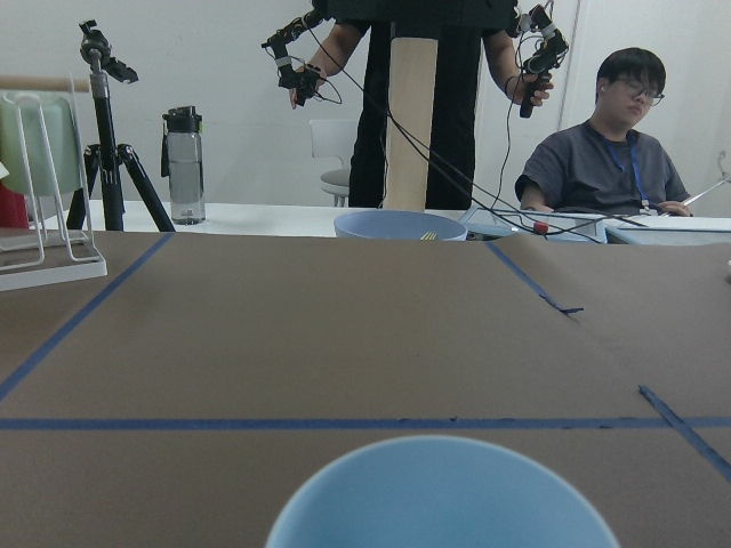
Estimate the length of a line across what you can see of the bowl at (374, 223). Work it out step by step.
True size ≈ 19.6 cm
Edges: (335, 221), (466, 228)
Size in the image = √((466 − 335)² + (228 − 221)²) = 131 px
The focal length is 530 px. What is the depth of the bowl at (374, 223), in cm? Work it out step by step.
Depth = focal length × true size / size in the image = 530 × 19.6 / 131 = 79.3 cm
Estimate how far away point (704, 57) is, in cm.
241.6
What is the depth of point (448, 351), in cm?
39.3
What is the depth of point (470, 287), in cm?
52.5
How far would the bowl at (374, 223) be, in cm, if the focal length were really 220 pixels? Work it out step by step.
Depth = focal length × true size / size in the image = 220 × 19.6 / 131 = 32.9 cm
